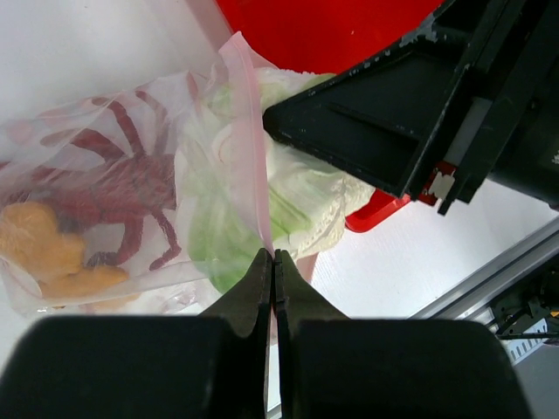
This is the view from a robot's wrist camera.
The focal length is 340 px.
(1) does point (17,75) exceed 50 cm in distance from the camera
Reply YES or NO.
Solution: NO.
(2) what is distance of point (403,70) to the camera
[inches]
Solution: It's about 5 in away.
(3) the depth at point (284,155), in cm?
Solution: Around 17 cm.
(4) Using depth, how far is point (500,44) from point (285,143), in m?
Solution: ~0.09 m
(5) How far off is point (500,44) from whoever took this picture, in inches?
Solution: 4 in, roughly.
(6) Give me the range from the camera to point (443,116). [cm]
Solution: 12 cm or so.
